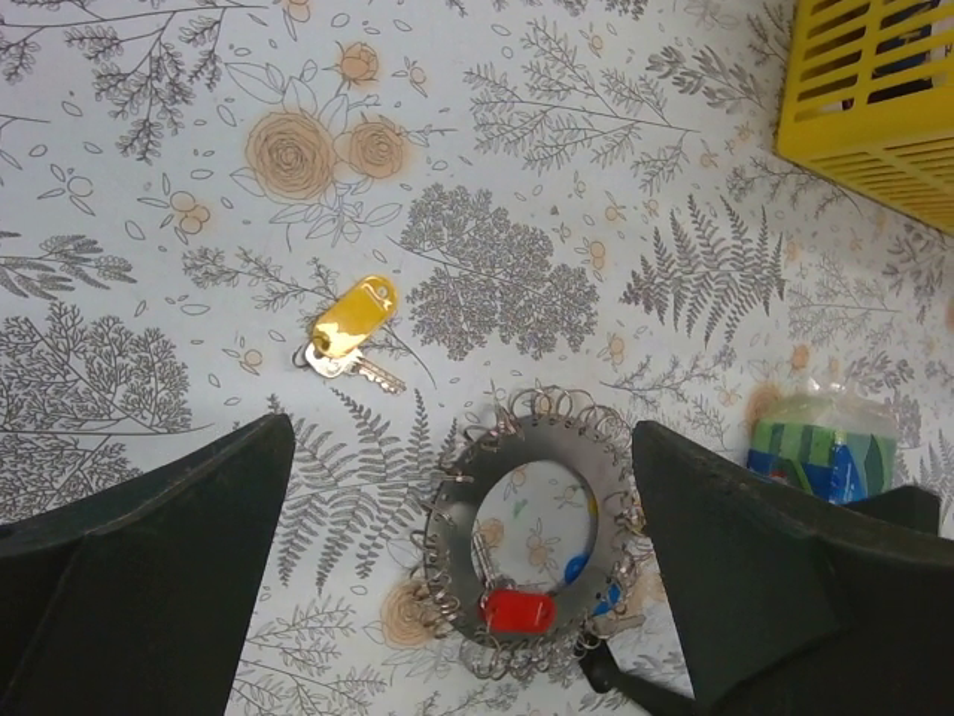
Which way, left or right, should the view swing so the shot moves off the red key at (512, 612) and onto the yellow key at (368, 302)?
left
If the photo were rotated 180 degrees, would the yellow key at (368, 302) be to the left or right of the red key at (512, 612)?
right
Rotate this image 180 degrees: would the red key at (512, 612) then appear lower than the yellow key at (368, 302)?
no
